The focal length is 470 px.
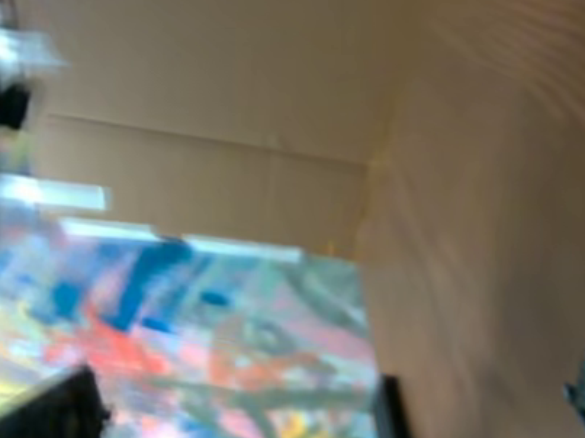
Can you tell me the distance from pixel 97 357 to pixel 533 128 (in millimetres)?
1069

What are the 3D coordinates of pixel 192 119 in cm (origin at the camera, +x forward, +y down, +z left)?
(81.5, -16.9, 16.8)

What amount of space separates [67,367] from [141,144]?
2.058 feet

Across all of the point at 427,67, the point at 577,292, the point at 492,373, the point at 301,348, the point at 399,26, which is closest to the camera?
the point at 577,292

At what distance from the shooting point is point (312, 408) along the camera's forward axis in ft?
3.98

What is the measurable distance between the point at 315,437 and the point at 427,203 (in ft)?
3.10

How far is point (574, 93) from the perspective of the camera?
1.049ft

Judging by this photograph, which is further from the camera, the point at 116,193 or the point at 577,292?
the point at 116,193

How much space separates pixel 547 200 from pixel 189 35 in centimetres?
60.1

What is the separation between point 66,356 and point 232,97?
2.453 feet

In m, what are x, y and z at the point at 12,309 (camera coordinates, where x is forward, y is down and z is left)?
(1.047, 0.196, 0.601)

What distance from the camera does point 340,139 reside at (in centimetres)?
82.3

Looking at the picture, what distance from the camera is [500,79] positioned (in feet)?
1.41

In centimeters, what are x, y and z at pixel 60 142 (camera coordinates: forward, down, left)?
(84.2, -13.2, 40.0)

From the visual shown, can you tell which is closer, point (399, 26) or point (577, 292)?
point (577, 292)

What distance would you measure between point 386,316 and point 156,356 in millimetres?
658

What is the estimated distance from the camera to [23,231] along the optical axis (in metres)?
0.94

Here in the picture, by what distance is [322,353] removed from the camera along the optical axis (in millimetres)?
1105

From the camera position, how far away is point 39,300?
1.03 meters

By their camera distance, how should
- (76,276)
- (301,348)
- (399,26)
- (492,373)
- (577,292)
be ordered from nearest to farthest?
1. (577,292)
2. (492,373)
3. (399,26)
4. (76,276)
5. (301,348)

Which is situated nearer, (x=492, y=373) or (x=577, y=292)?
(x=577, y=292)

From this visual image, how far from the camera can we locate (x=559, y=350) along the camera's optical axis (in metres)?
0.30

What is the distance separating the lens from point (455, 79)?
0.54 meters
